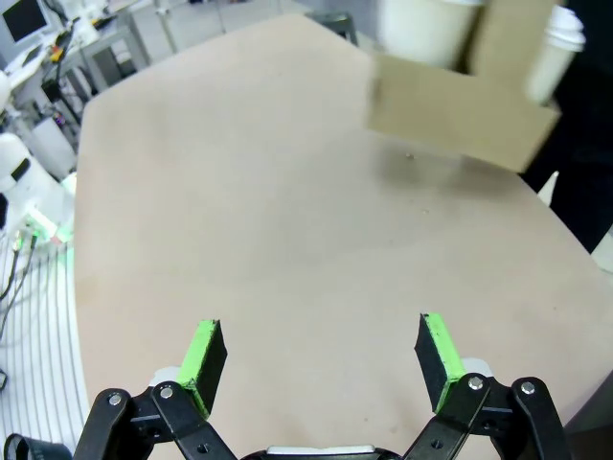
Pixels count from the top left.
Q1. How far is the surface at (x=569, y=379) from where the picture was taken?
A1. 25.7 cm

Q2. Tell me how far into the scene the surface at (x=328, y=432) sits, measured from the camera.
A2. 27.9 cm

Q3. Find out if the surface at (x=252, y=293) is farther than 80 cm from the camera
Reply YES or NO.
A3. NO

Q4. Distance of the surface at (x=510, y=90) from the lens?
A4. 25.6 cm

Q5. Between the surface at (x=197, y=388) and the surface at (x=306, y=180), which is further from where the shot was taken?
A5. the surface at (x=306, y=180)

Q6. What distance separates the surface at (x=97, y=86) from the camera?
A6. 189.3 cm

Q7. Give the 3D distance separating the surface at (x=252, y=293) and the surface at (x=328, y=432).
A7. 16.4 cm

